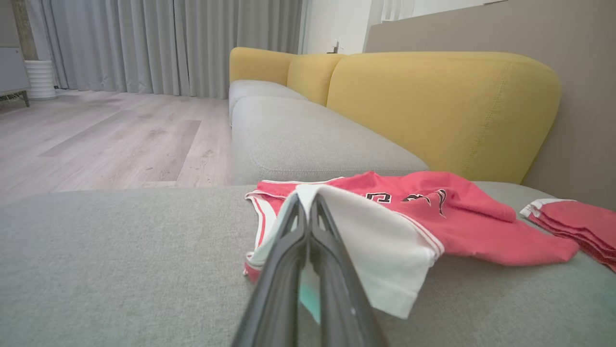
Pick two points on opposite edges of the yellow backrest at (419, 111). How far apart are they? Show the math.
True size ≈ 110.5 cm
Endpoints: (326, 105), (552, 121)
Apparent size = √((552 - 326)² + (121 - 105)²) = 227 px
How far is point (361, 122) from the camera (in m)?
1.17
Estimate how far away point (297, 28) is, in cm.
316.8
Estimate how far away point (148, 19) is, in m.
2.62
